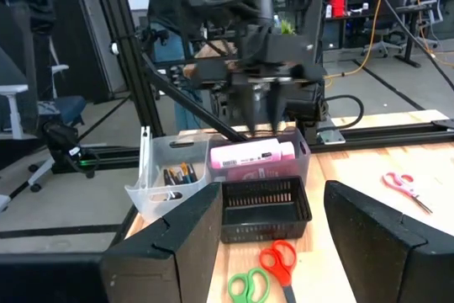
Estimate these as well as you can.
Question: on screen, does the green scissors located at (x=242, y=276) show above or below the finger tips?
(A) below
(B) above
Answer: (A) below

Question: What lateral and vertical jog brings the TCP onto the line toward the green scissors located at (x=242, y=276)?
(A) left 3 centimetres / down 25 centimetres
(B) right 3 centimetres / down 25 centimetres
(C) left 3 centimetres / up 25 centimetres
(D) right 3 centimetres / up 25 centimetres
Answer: (A) left 3 centimetres / down 25 centimetres

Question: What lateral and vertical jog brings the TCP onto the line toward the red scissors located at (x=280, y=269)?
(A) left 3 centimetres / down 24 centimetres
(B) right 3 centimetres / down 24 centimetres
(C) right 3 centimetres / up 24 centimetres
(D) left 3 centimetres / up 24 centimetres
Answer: (B) right 3 centimetres / down 24 centimetres

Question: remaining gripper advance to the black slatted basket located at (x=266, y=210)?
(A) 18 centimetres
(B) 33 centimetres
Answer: (B) 33 centimetres

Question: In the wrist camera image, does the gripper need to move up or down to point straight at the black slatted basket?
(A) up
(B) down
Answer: (B) down

